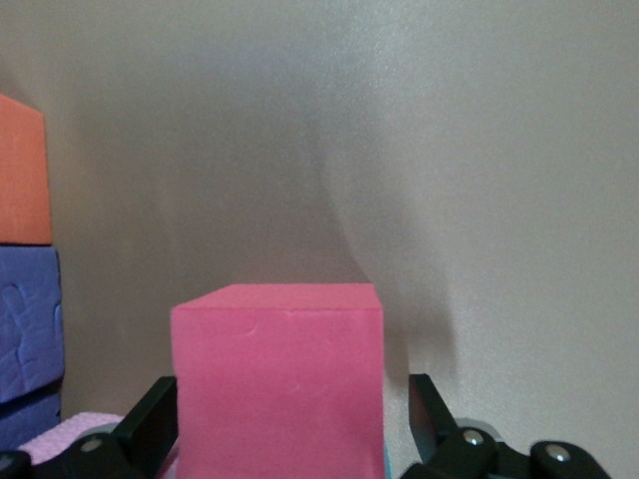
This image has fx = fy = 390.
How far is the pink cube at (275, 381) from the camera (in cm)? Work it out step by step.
Real size ≈ 5.9 cm
Endpoints: (178, 381), (381, 381)
Size in pixels = 381 − 178 = 203 px
Distance = focal length × real size / size in pixels = 390 × 5.9 / 203 = 11.3 cm
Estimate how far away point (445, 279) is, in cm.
16.0
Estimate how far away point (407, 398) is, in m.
0.160
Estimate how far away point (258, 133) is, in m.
0.165
